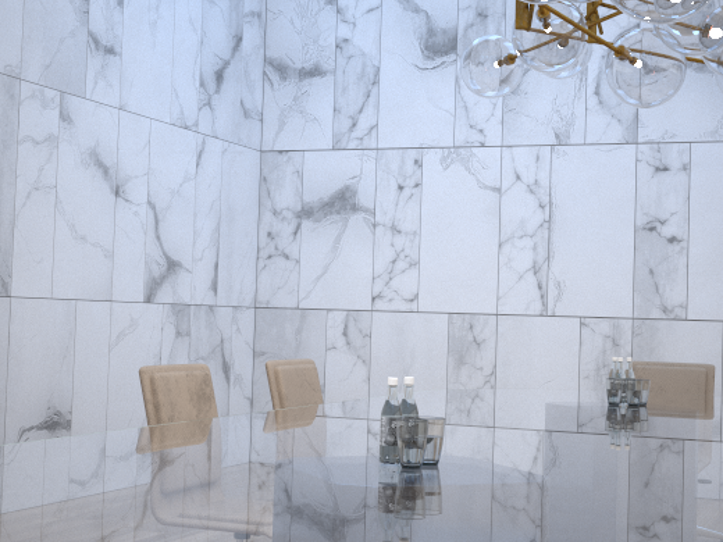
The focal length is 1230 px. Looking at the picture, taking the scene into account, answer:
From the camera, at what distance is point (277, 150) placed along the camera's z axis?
9.86m

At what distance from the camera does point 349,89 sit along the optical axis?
31.6ft

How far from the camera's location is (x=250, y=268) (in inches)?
384

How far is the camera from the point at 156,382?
14.7ft

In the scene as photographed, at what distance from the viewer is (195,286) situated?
898cm

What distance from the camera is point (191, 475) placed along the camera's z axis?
2.73 metres

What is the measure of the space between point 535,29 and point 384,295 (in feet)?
16.8

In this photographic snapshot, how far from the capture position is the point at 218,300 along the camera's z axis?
9.30 metres

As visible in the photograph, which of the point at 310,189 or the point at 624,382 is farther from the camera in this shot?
the point at 310,189

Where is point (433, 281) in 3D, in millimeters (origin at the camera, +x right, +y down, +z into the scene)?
(541, 78, 9281)

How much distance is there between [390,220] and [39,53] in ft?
10.3

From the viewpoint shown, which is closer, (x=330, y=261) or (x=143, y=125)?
(x=143, y=125)

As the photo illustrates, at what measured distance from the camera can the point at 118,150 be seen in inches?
317

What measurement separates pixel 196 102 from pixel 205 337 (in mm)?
1716

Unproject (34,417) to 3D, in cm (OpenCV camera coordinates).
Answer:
(-192, 86, 729)

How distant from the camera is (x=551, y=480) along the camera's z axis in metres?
2.83

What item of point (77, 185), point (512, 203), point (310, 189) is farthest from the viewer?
point (310, 189)

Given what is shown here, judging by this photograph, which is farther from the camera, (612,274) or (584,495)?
(612,274)

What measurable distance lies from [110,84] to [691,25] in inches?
190

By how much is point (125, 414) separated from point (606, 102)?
158 inches

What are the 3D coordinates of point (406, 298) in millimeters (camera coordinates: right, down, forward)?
(344, 206, 9358)

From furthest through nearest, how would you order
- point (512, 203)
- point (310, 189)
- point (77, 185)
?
point (310, 189) → point (512, 203) → point (77, 185)

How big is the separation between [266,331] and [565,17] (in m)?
6.00
